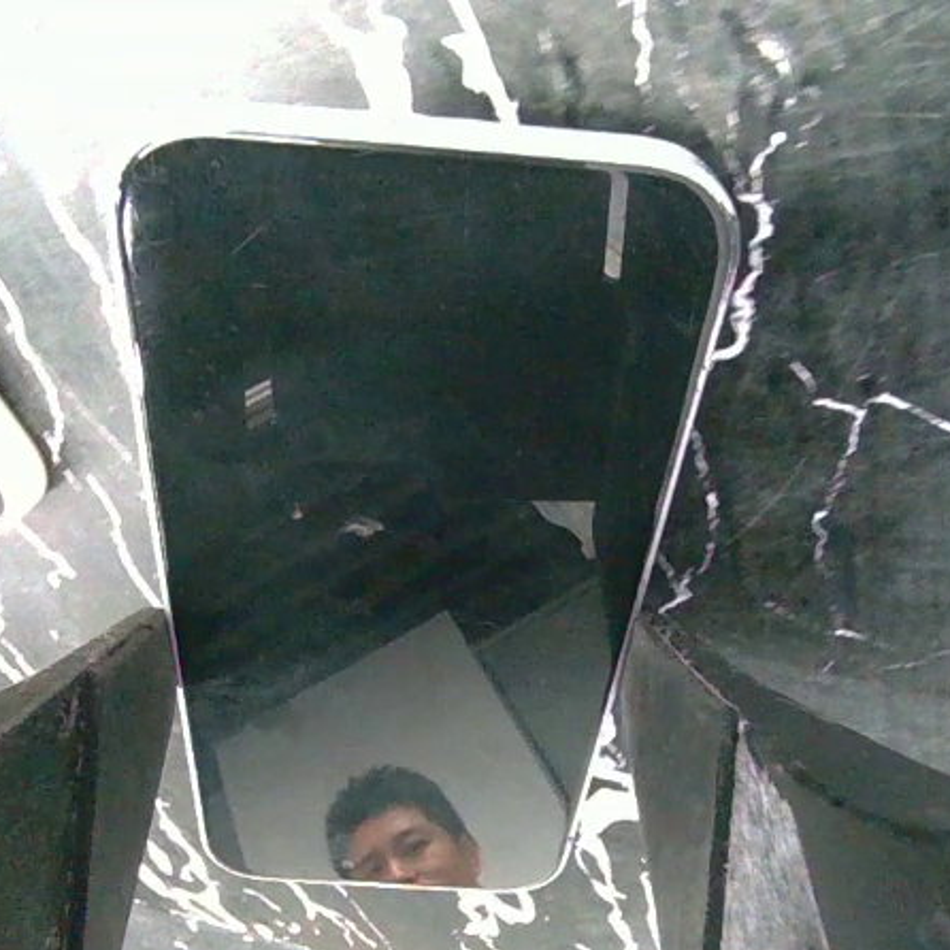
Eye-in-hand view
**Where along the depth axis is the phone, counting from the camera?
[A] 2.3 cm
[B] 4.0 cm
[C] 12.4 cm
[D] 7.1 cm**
C

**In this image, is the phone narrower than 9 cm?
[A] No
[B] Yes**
B

